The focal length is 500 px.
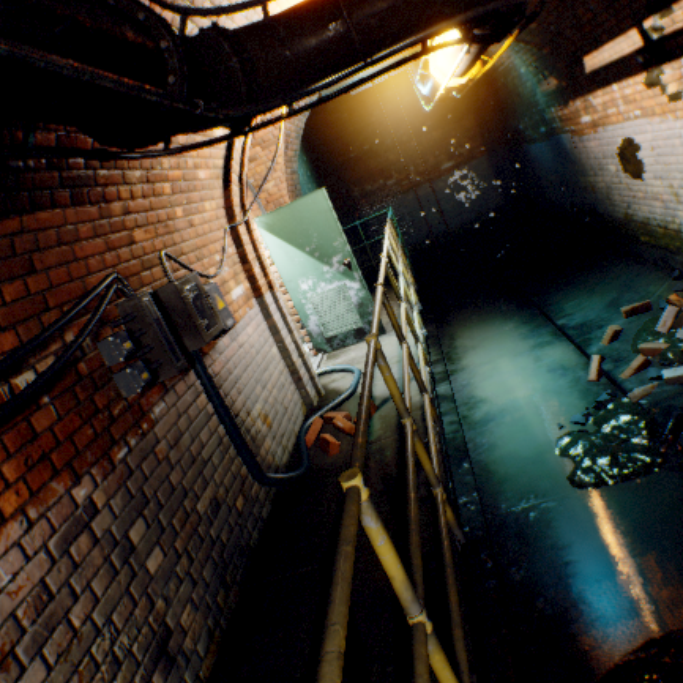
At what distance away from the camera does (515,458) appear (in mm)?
4956

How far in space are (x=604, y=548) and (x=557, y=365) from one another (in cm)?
298

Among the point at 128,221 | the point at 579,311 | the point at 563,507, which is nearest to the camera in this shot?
the point at 128,221

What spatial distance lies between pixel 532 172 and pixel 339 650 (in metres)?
11.7

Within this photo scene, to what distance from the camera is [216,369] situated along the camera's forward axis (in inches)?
155

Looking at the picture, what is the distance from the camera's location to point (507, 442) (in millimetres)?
5240

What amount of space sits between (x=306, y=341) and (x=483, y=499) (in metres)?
3.51

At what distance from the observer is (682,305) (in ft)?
17.6

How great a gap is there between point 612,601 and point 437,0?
373cm

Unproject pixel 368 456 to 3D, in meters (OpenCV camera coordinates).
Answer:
(0.22, 0.91, 4.12)

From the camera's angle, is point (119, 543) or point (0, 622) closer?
point (0, 622)

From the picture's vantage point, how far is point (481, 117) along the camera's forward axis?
473 inches

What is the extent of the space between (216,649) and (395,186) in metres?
11.7

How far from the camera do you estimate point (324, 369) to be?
252 inches

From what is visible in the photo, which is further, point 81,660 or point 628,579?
point 628,579

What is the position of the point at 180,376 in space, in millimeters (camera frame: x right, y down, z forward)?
(-1077, 223, 3413)

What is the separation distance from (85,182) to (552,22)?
19.4 ft

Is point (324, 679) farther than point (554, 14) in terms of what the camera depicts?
No

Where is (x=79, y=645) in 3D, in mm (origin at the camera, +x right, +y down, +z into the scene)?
(-1040, 1204, 2092)

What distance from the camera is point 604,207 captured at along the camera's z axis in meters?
7.68

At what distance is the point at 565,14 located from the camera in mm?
5540

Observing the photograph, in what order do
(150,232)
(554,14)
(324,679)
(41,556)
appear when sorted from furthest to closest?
(554,14) → (150,232) → (41,556) → (324,679)

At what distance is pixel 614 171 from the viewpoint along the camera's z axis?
6799mm
